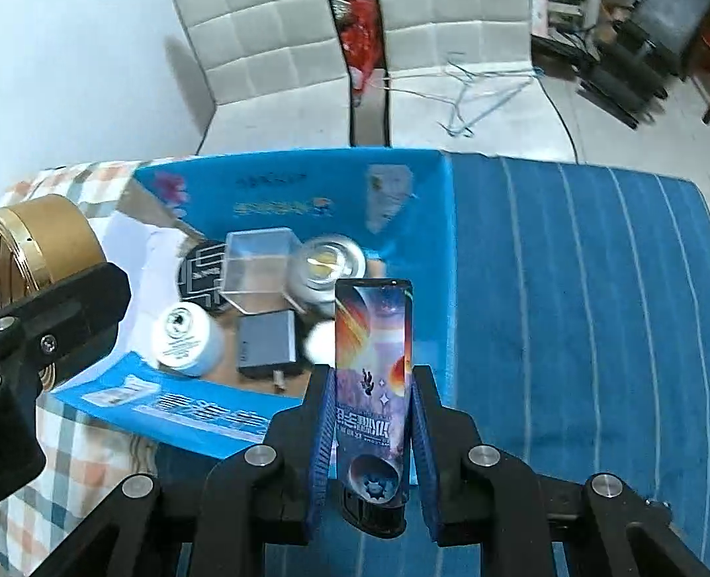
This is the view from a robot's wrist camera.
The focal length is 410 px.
(1) Range to the spot at [384, 227]?
[a] 124 mm [b] 224 mm [c] 68 mm [d] 404 mm
Solution: d
(2) Which one is more distant from the lens: the spot at [413, 145] or the spot at [475, 347]?
[a] the spot at [475, 347] [b] the spot at [413, 145]
Solution: b
(3) Camera distance of the spot at [202, 343]?
[a] 1378 mm [b] 731 mm [c] 388 mm
Solution: c
(4) Is the spot at [220, 190] or the spot at [214, 107] the nearer one?
[a] the spot at [214, 107] [b] the spot at [220, 190]
Solution: b
(5) The spot at [212, 174] is how far from the camera?
[a] 400 mm [b] 89 mm [c] 188 mm [d] 42 mm
Solution: a
